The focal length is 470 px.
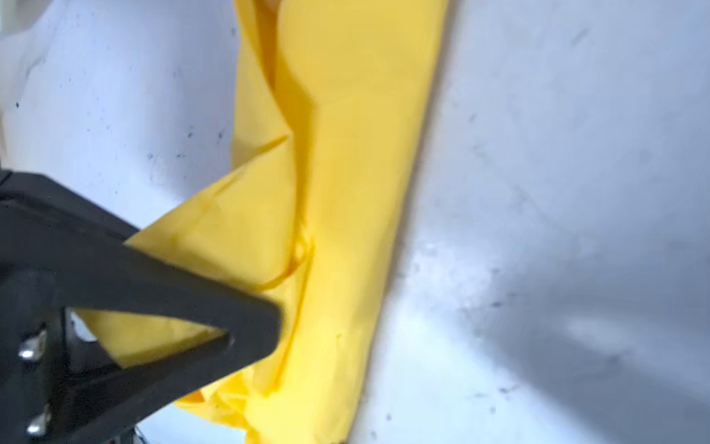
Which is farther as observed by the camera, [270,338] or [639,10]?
[270,338]

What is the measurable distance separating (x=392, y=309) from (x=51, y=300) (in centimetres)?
8.5

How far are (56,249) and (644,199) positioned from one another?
0.12m

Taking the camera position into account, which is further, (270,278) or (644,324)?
(270,278)

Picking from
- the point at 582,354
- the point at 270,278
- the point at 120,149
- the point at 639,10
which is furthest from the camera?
the point at 120,149

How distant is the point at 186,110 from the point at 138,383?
9.9 centimetres

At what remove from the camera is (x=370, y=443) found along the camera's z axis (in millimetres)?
150

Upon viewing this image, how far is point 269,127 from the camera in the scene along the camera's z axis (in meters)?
0.12

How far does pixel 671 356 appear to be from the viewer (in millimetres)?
93

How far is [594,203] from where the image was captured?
94 millimetres

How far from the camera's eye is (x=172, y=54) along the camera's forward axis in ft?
0.57

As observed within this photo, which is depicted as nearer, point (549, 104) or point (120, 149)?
point (549, 104)

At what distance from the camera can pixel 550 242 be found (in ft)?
0.33

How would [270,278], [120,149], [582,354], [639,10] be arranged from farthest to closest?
1. [120,149]
2. [270,278]
3. [582,354]
4. [639,10]

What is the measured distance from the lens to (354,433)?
154mm

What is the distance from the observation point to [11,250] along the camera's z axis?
0.09 meters

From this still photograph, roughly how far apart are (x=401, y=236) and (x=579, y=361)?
0.05 metres

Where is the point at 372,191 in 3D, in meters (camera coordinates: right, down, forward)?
(0.004, -0.007, 0.114)

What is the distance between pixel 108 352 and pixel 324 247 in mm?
66

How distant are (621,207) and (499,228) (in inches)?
0.91

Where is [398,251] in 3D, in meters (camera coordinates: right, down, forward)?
(0.011, 0.007, 0.126)

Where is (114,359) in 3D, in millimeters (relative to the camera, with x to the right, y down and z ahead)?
(-68, 36, 124)

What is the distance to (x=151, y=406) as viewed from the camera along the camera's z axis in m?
0.12
